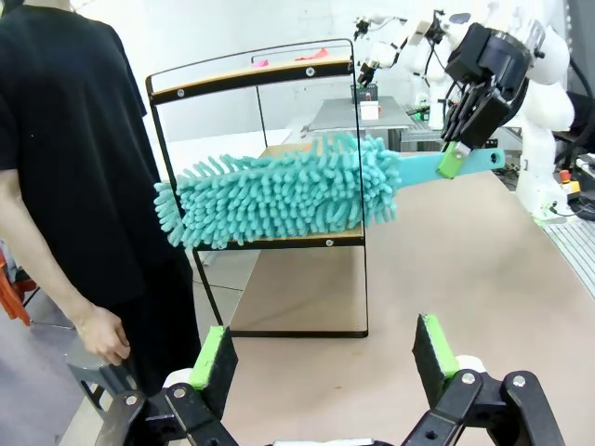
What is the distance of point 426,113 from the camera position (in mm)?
2199

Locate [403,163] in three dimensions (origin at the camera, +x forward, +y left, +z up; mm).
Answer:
(348, -112, 70)

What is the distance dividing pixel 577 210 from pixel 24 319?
9.894 ft

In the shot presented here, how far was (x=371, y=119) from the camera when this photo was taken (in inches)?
75.51

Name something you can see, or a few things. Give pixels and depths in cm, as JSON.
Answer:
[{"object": "fluffy teal duster", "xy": [280, 190], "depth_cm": 34.1}, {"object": "top board", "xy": [279, 73], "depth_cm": 28.1}]

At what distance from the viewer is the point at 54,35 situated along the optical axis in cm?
39.5

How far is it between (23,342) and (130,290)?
1900 mm

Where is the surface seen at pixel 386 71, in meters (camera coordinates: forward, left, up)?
(3.042, -0.865, 1.569)

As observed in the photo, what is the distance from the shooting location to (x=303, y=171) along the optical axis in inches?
13.21

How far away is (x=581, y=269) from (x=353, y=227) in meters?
0.722

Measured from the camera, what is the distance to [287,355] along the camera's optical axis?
0.421m

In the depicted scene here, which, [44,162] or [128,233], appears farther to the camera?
[128,233]

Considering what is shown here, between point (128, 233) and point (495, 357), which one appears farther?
point (128, 233)

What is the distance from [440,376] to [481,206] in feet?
2.348

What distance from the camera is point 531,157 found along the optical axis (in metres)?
0.812

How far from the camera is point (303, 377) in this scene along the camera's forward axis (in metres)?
0.387

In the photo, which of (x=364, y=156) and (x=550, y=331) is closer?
(x=364, y=156)

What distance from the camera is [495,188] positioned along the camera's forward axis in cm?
77.4
